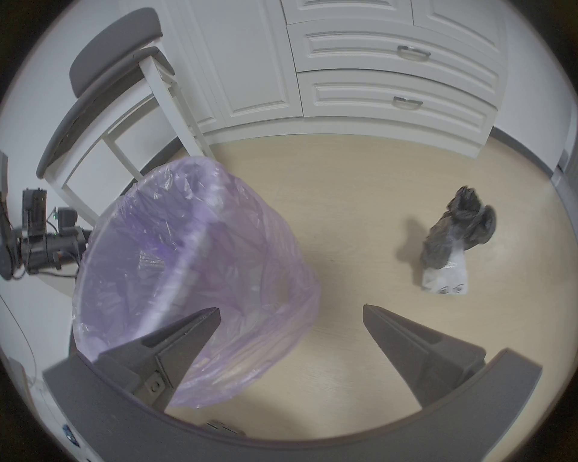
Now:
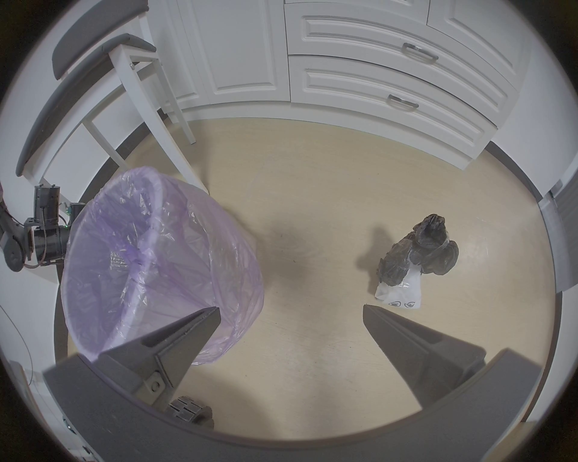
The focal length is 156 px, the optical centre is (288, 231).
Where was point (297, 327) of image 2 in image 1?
[344, 330]
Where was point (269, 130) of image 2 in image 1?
[286, 145]
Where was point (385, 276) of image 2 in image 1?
[431, 259]
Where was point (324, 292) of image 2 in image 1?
[368, 288]
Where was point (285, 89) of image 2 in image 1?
[297, 105]
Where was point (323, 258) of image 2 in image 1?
[362, 254]
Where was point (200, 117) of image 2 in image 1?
[219, 141]
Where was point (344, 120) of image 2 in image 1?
[356, 127]
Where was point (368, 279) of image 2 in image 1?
[410, 271]
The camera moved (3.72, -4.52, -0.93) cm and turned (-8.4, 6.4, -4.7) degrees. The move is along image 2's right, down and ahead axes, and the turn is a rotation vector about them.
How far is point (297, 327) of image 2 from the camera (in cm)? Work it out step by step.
In image 1: (344, 330)
Lens distortion: too large to triangulate
Estimated depth ≈ 27.1 cm
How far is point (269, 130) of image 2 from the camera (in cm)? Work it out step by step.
In image 1: (286, 145)
Lens distortion: too large to triangulate
Estimated depth ≈ 55.0 cm
